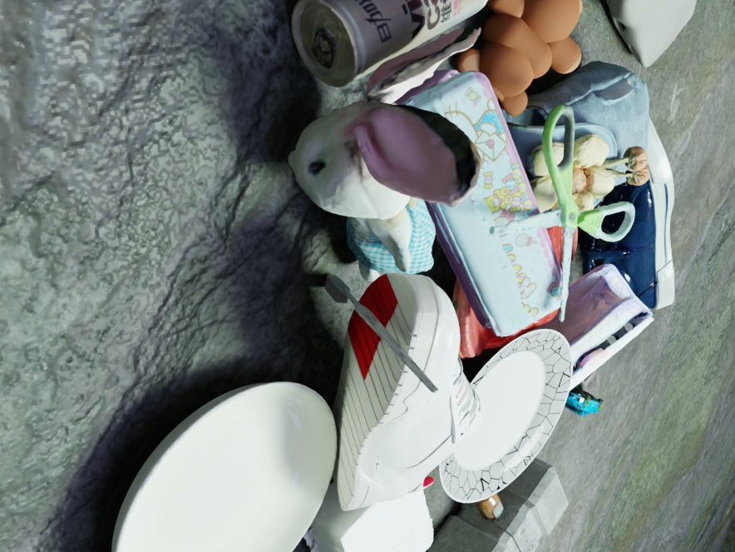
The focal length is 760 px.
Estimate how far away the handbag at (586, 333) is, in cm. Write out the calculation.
Edge pixels: (520, 341), (609, 264)
True size across the view ≈ 12.9 cm
Size in the image = √((609 - 520)² + (341 - 264)²) = 118 px
Distance = focal length × true size / size in the image = 760 × 12.9 / 118 = 83.1 cm
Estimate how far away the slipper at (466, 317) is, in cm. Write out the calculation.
Edge pixels: (456, 313), (578, 242)
True size across the view ≈ 13.6 cm
Size in the image = √((578 - 456)² + (313 - 242)²) = 141 px
Distance = focal length × true size / size in the image = 760 × 13.6 / 141 = 73.3 cm
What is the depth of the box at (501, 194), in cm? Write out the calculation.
Edge pixels: (435, 78), (526, 328)
True size across the view ≈ 20.6 cm
Size in the image = √((526 - 435)² + (328 - 78)²) = 266 px
Distance = focal length × true size / size in the image = 760 × 20.6 / 266 = 58.9 cm
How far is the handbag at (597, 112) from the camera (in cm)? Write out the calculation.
Edge pixels: (507, 124), (650, 100)
True size across the view ≈ 13.0 cm
Size in the image = √((650 - 507)² + (124 - 100)²) = 145 px
Distance = focal length × true size / size in the image = 760 × 13.0 / 145 = 68.1 cm
